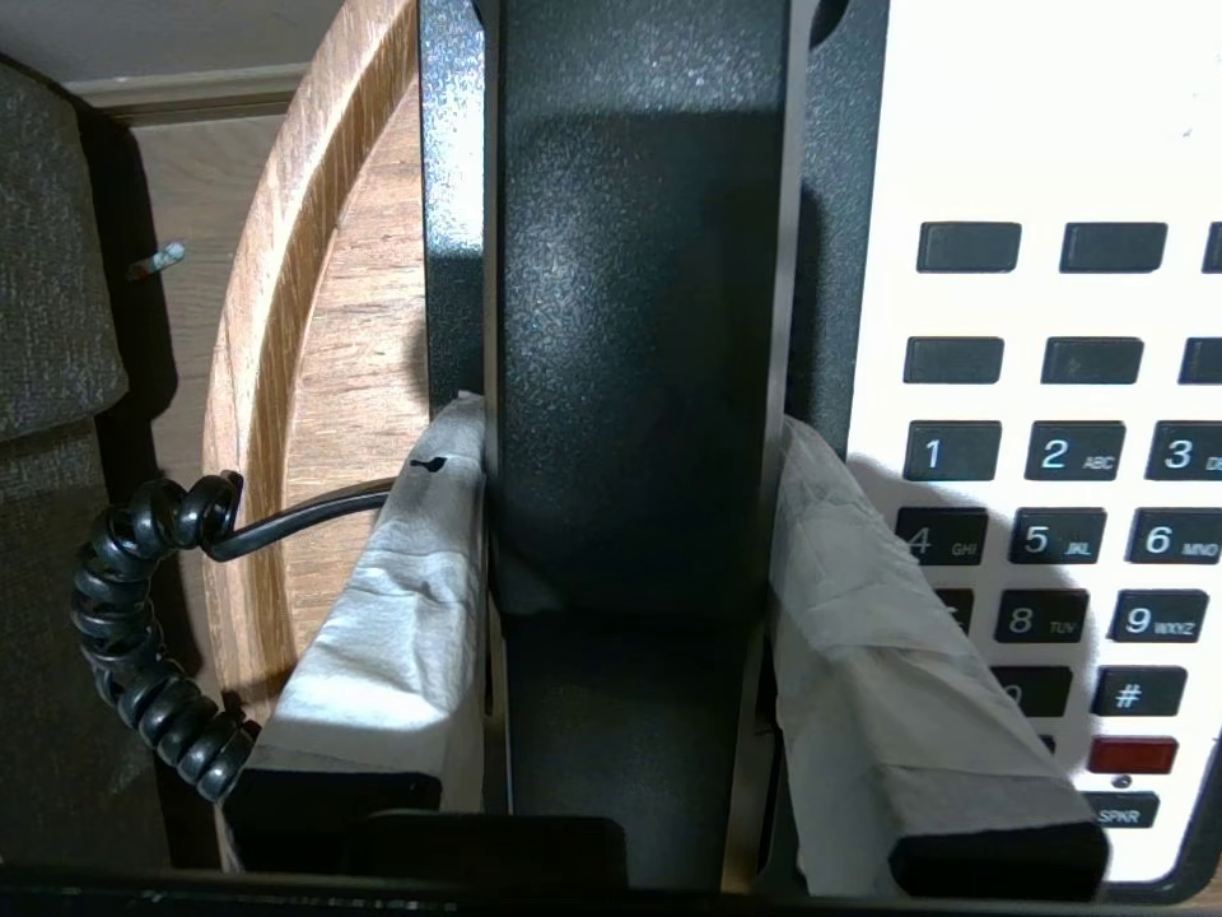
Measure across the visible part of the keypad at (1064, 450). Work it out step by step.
Actual size: about 1.5 cm
Edges: (1029, 450), (1121, 452)
Size in pixels = sqrt((1121 - 1029)^2 + (452 - 450)^2) = 92 px
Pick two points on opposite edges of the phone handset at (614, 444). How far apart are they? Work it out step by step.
Actual size: about 3.7 cm
Edges: (499, 444), (764, 444)
Size in pixels = 764 - 499 = 265 px
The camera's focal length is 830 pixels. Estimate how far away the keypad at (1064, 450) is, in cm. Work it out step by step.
Distance from the camera = focal length * actual size / size in pixels = 830 * 1.5 / 92 = 13.5 cm
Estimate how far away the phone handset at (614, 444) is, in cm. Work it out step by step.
Distance from the camera = focal length * actual size / size in pixels = 830 * 3.7 / 265 = 11.6 cm
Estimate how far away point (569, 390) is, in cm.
11.6
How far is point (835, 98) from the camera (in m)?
0.132
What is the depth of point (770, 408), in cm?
11.5
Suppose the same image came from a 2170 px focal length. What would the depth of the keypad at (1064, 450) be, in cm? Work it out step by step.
Distance from the camera = focal length * actual size / size in pixels = 2170 * 1.5 / 92 = 35.4 cm
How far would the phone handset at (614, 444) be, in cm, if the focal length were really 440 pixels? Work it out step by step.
Distance from the camera = focal length * actual size / size in pixels = 440 * 3.7 / 265 = 6.1 cm
